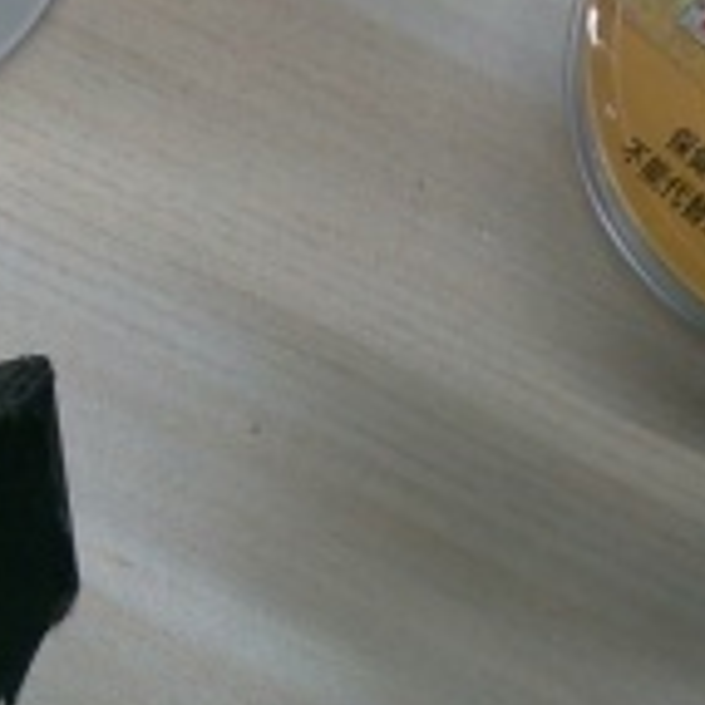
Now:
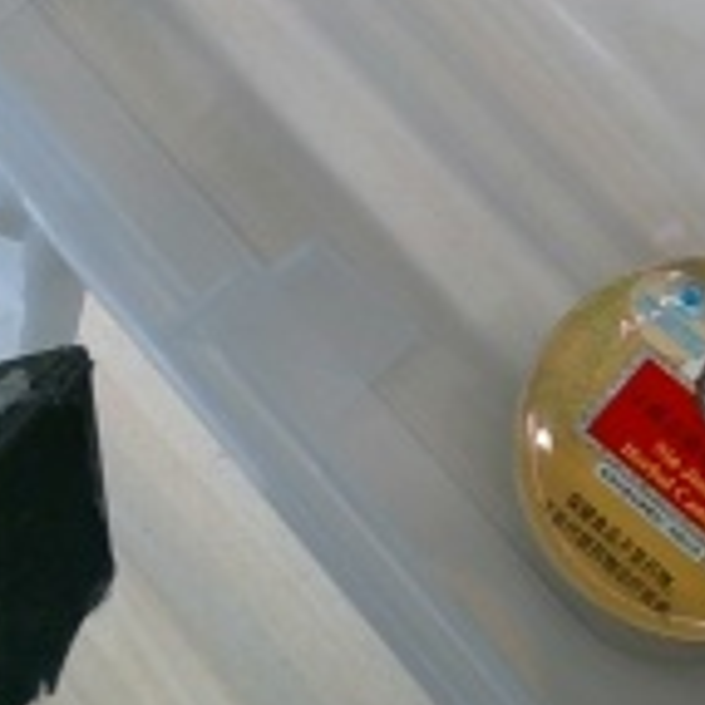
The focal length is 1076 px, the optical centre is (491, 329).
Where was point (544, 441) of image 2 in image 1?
moved
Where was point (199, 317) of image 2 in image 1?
out of view
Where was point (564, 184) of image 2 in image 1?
out of view
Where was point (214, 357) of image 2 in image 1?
out of view
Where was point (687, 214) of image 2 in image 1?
out of view
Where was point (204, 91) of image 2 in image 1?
out of view
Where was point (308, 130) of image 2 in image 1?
out of view
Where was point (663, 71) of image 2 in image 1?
out of view
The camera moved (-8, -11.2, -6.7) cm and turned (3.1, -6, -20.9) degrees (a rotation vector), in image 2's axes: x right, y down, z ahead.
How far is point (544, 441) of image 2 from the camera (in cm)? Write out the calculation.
In image 1: it moved, so can't triangulate
Depth by eye ~ 19.5 cm
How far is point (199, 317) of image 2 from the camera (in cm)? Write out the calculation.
In image 1: out of view, so can't triangulate
Depth by eye ~ 23.2 cm
